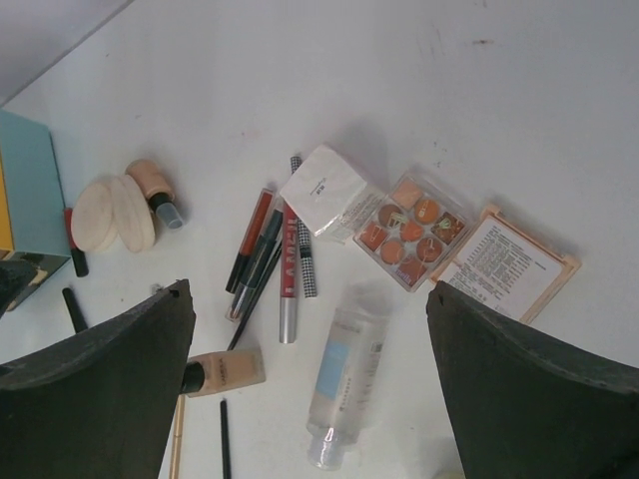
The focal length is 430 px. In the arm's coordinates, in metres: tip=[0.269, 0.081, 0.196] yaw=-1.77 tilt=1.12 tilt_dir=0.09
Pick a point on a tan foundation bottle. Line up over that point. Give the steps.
Tan foundation bottle: pixel (222, 371)
Going straight down, the gripper lands at: (447, 294)
Error right in the picture ~ -0.166 m
Error up in the picture ~ -0.060 m
Picture right, in the arm's axes = (cos(yaw), sin(yaw)) = (cos(-1.77), sin(-1.77)) = (-0.198, -0.980)
Picture up, in the arm's axes = (-sin(yaw), cos(yaw)) = (0.980, -0.198)
Move = error right * picture right + error up * picture up = -0.166 * (-0.198, -0.980) + (-0.060) * (0.980, -0.198) = (-0.026, 0.175) m
Target = tip + move = (0.269, 0.081) + (-0.026, 0.175) = (0.243, 0.256) m
Distance to move = sqrt((-0.026)**2 + 0.175**2) = 0.177 m
Lined up already (within 0.02 m)? 0.177 >= 0.02, so no
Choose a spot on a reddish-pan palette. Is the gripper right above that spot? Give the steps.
Reddish-pan palette: pixel (412, 232)
Going straight down, the gripper lands at: (447, 294)
Error right in the picture ~ -0.022 m
Error up in the picture ~ 0.048 m
Picture right, in the arm's axes = (cos(yaw), sin(yaw)) = (cos(-1.77), sin(-1.77)) = (-0.198, -0.980)
Picture up, in the arm's axes = (-sin(yaw), cos(yaw)) = (0.980, -0.198)
Move = error right * picture right + error up * picture up = -0.022 * (-0.198, -0.980) + 0.048 * (0.980, -0.198) = (0.051, 0.012) m
Target = tip + move = (0.269, 0.081) + (0.051, 0.012) = (0.320, 0.093) m
Distance to move = sqrt(0.051**2 + 0.012**2) = 0.052 m
Lined up (within 0.02 m)? 0.052 >= 0.02, so no
